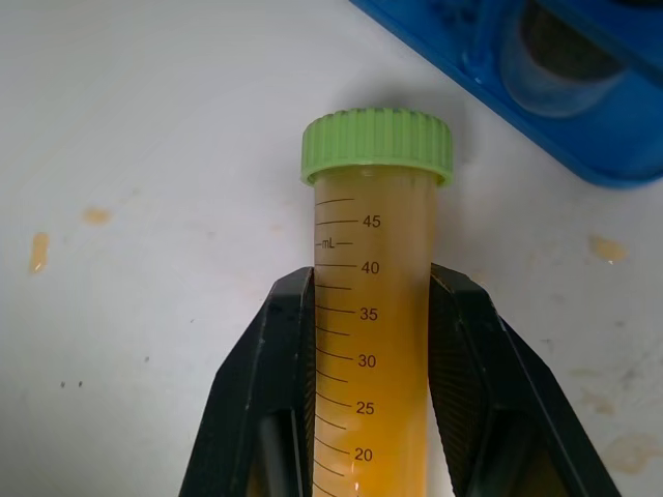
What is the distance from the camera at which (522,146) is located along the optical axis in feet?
0.36

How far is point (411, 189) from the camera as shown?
0.277ft

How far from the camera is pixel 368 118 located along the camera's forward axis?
8.1 centimetres

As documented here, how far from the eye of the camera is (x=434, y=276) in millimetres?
89

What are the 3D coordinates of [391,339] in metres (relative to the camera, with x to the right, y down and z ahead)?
(0.013, 0.019, 0.084)

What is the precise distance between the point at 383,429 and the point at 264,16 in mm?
122

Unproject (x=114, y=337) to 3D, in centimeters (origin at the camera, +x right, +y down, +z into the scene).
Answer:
(-6.7, 2.8, 12.6)

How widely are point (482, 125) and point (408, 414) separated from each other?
0.256 ft

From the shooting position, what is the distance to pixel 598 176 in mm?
105

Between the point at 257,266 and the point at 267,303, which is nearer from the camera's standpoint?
the point at 267,303

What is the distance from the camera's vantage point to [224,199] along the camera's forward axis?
0.12 meters

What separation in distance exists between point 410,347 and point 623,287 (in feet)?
0.20

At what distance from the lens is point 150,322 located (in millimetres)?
124

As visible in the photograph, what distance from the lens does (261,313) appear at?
0.251ft

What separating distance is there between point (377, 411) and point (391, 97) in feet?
0.28

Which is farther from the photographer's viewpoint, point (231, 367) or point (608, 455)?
point (608, 455)

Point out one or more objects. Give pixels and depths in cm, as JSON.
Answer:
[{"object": "yellow tube", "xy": [373, 311], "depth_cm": 8.4}]

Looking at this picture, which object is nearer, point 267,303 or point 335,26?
point 267,303
